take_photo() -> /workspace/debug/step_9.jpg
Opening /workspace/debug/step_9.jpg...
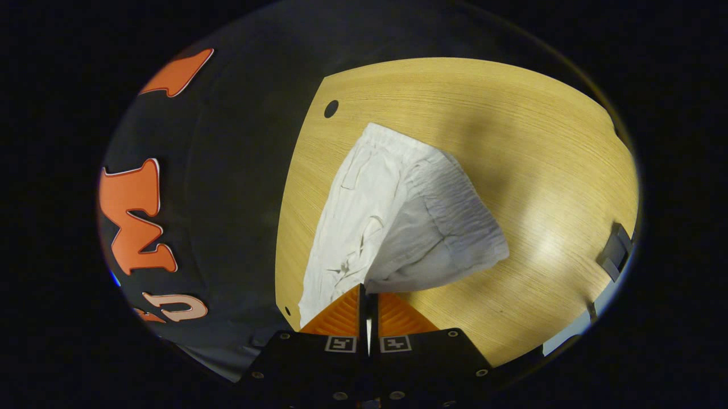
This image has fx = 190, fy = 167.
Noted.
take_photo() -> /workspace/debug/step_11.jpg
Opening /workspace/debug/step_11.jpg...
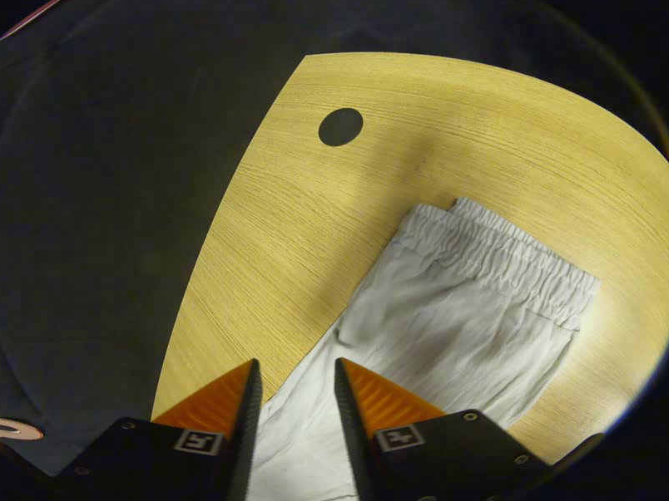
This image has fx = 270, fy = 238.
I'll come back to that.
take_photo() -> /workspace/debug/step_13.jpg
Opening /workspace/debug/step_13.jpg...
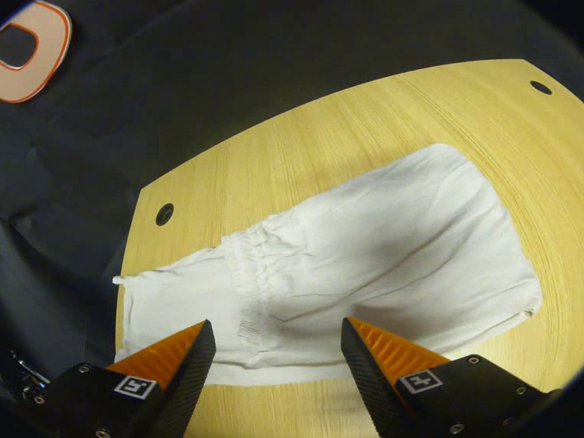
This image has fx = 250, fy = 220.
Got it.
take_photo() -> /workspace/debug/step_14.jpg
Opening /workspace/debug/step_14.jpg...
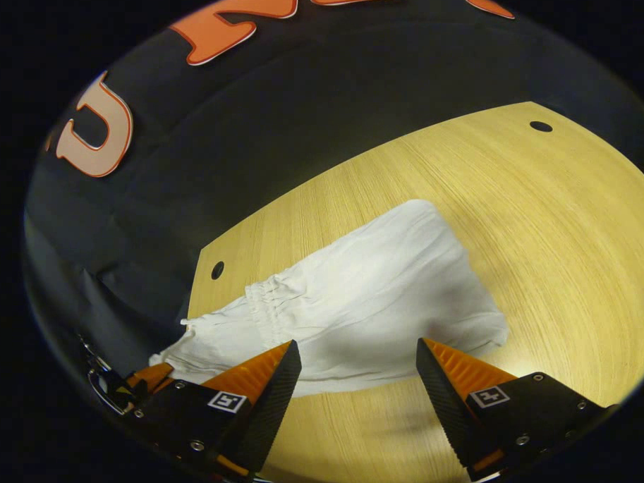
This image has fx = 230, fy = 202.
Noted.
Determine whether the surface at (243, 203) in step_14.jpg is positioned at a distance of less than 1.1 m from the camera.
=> Yes.
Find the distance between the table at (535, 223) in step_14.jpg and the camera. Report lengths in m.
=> Around 0.18 m.
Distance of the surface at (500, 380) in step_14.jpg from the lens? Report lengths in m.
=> Around 0.06 m.
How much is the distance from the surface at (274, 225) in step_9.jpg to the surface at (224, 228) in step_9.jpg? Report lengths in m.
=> Around 0.18 m.
